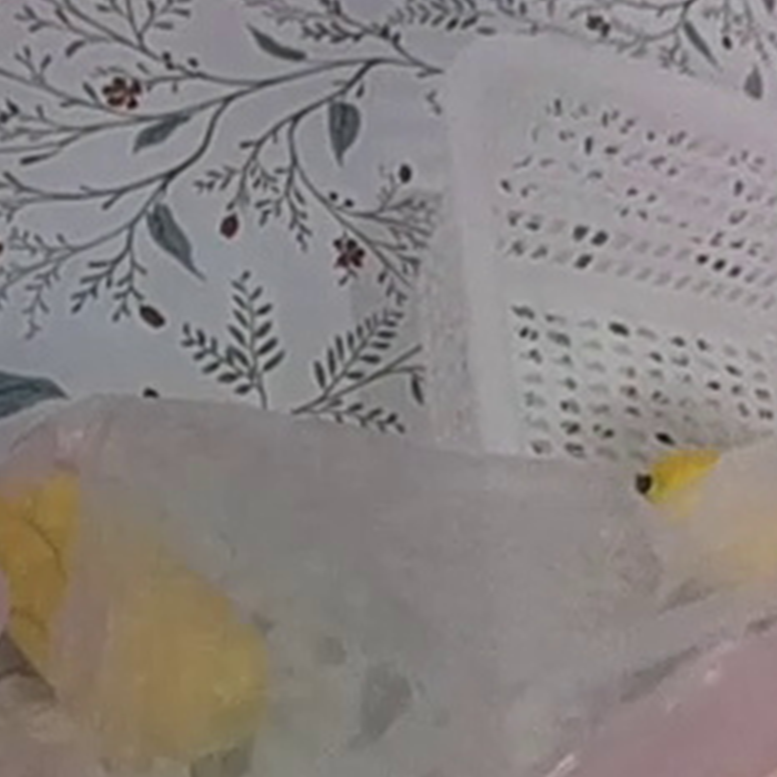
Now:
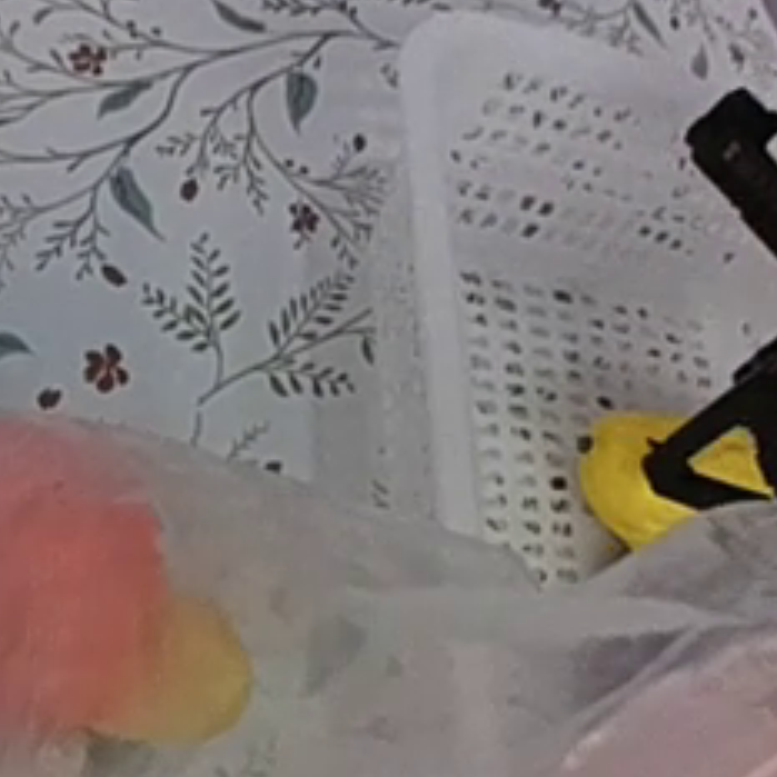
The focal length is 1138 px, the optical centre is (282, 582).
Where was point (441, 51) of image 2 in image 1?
[488, 76]
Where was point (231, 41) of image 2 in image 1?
[271, 71]
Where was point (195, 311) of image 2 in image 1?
[237, 352]
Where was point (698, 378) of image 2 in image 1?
[760, 410]
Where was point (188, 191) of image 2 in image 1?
[228, 227]
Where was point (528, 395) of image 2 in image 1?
[584, 433]
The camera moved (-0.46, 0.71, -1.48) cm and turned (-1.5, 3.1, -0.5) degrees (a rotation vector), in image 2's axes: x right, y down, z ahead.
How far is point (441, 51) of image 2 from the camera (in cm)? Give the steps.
In image 1: (488, 76)
Lens distortion: too large to triangulate
Estimated depth ~ 34.1 cm
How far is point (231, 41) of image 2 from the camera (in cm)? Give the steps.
In image 1: (271, 71)
Lens distortion: too large to triangulate
Estimated depth ~ 43.7 cm
